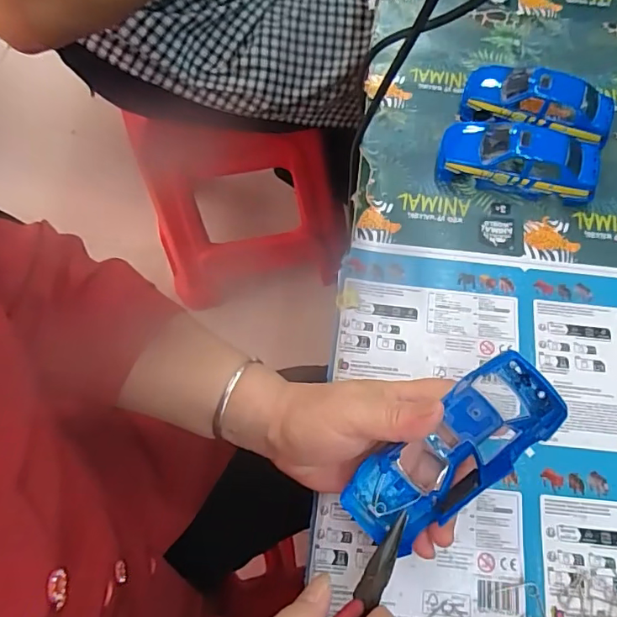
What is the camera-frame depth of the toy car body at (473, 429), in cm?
29.3
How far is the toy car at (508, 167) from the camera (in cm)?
41.4
